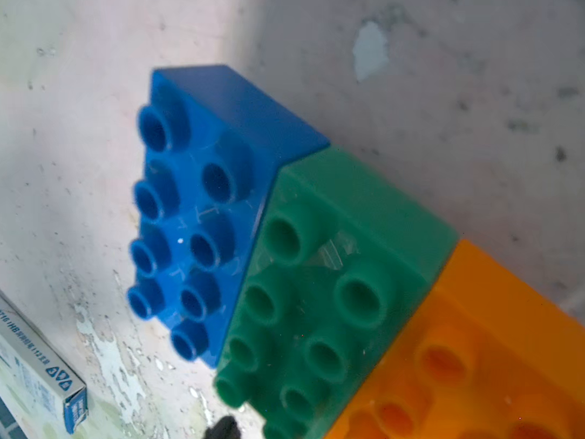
Input: What's the camera depth reading for the spot at pixel column 460, row 75, in mm?
Output: 75 mm.
Input: i need the depth for the spot at pixel column 360, row 28
I need it in mm.
Output: 86 mm.
Input: Camera distance of the spot at pixel column 176, row 387, in mm?
Output: 218 mm.
Input: please estimate depth for the spot at pixel column 414, row 149
I need it in mm.
Output: 87 mm.
Input: How much depth separates the spot at pixel column 239, row 419 from the spot at pixel column 9, row 209, in mm?
Output: 80 mm.
Input: Please tell me the depth of the spot at pixel column 9, row 304 as seen from the camera. I need it in mm.
Output: 337 mm.
